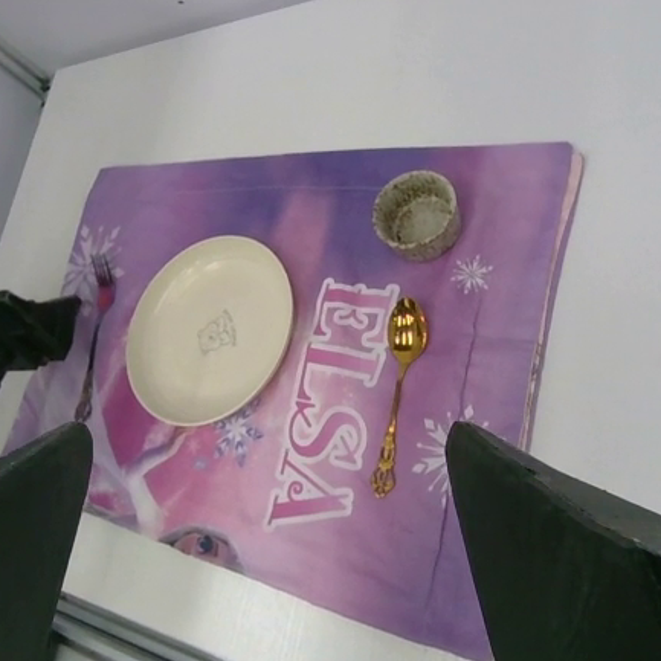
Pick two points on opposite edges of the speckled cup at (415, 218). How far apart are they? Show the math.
Real size: about 7.8 cm
Edge pixels: (408, 173), (423, 259)
Size in pixels = sqrt((423 - 408)^2 + (259 - 173)^2) = 87 px
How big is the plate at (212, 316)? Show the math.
Real size: about 19.5 cm
Edge pixels: (209, 238), (209, 422)
Size in pixels = 422 - 238 = 184 px
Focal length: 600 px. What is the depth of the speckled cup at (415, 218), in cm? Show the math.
Distance = focal length * real size / size in pixels = 600 * 7.8 / 87 = 53.8 cm
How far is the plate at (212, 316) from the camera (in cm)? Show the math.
Distance = focal length * real size / size in pixels = 600 * 19.5 / 184 = 63.6 cm
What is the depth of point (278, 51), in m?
0.697
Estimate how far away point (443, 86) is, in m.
0.569
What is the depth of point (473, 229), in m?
0.510
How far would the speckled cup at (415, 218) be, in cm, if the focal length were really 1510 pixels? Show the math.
Distance = focal length * real size / size in pixels = 1510 * 7.8 / 87 = 135.4 cm
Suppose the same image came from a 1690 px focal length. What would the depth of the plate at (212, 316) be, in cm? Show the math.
Distance = focal length * real size / size in pixels = 1690 * 19.5 / 184 = 179.1 cm
